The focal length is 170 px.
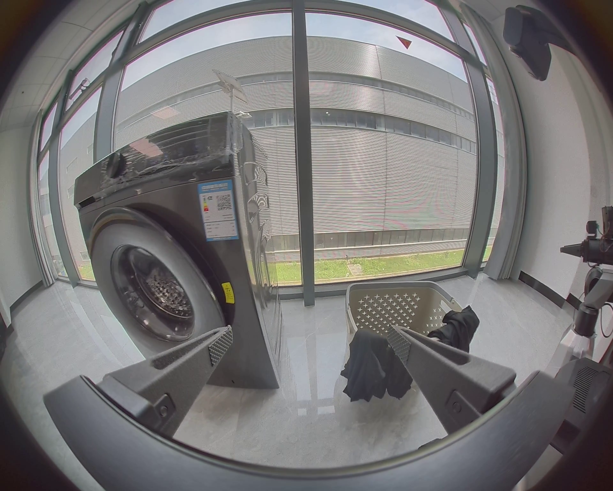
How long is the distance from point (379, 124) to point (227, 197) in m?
1.00

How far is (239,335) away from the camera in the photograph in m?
0.38

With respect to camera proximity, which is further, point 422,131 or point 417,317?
point 422,131

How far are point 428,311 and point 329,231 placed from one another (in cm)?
67.4

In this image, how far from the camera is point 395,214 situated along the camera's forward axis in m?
1.00

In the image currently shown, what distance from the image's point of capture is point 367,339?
1.123 feet

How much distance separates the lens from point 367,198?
95.1 cm

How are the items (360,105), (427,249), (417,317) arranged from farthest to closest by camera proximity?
(427,249)
(360,105)
(417,317)

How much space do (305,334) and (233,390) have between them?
1.379 feet

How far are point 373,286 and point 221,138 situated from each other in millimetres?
622

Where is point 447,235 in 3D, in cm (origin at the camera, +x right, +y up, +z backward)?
(114.0, 7.8, -108.9)

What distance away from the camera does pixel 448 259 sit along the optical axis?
3.841 ft

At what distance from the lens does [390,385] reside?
34.0cm

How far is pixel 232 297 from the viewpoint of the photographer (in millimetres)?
340

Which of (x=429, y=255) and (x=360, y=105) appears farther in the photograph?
(x=429, y=255)

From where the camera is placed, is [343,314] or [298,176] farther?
[343,314]

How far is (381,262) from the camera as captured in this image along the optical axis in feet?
3.66

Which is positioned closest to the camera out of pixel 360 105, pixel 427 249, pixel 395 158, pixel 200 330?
pixel 200 330

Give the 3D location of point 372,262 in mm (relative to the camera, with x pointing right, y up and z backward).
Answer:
(463, -120, -1108)

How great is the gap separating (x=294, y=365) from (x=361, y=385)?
371 mm

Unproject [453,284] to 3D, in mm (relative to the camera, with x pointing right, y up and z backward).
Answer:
(1197, -316, -1051)

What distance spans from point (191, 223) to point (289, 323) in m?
0.76

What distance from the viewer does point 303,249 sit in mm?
864
